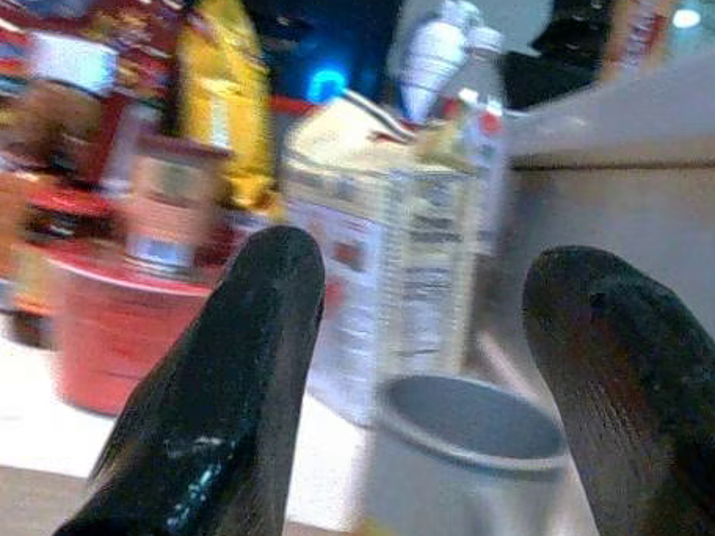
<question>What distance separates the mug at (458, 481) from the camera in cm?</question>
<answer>The depth is 21.7 centimetres.</answer>
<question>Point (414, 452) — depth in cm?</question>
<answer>Point (414, 452) sits about 22.5 centimetres away.</answer>
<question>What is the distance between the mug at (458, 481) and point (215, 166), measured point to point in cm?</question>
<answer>It's about 24.9 centimetres.</answer>
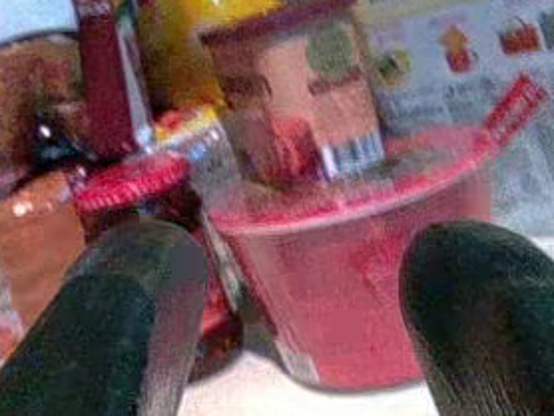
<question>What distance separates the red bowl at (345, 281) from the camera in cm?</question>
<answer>The depth is 32.4 centimetres.</answer>
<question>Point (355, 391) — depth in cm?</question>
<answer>Point (355, 391) sits about 34.6 centimetres away.</answer>
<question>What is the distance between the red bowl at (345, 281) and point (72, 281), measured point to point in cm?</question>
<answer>It's about 24.8 centimetres.</answer>
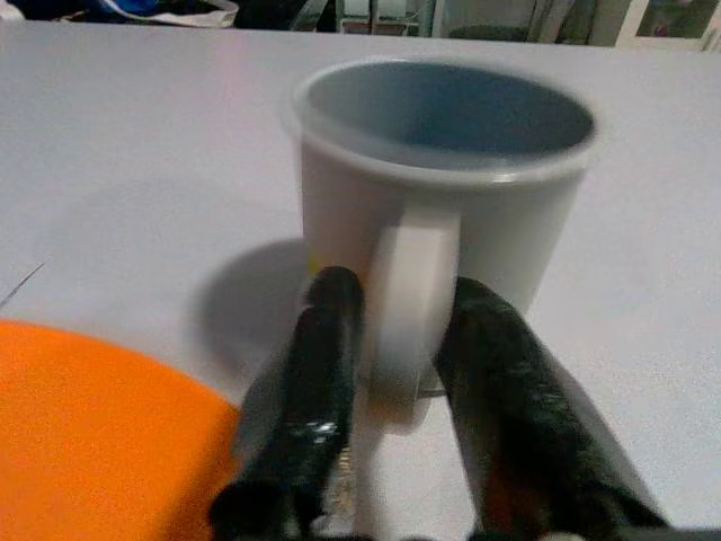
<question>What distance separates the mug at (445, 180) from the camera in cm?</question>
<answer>The depth is 8.8 centimetres.</answer>
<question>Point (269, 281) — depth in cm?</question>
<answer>Point (269, 281) sits about 18.1 centimetres away.</answer>
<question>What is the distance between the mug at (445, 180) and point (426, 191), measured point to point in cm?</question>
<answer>It's about 0.4 centimetres.</answer>
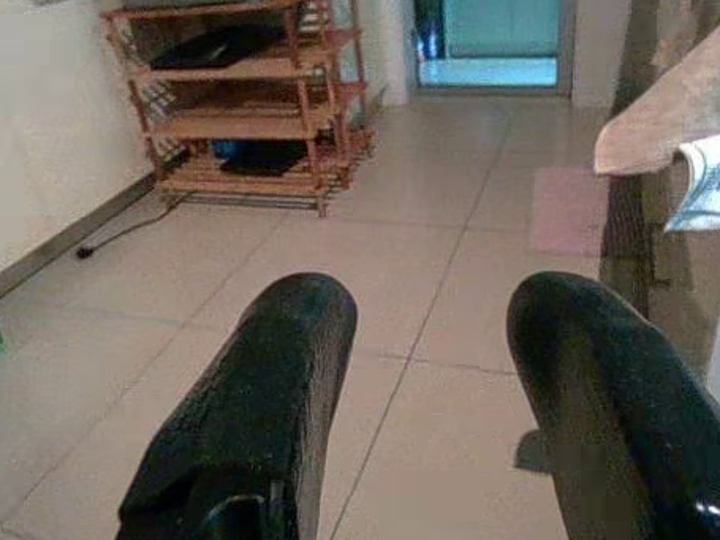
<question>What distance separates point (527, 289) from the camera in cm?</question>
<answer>The depth is 9.9 centimetres.</answer>
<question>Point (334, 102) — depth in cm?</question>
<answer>Point (334, 102) sits about 169.7 centimetres away.</answer>
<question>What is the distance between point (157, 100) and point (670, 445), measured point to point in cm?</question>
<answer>It's about 188.1 centimetres.</answer>
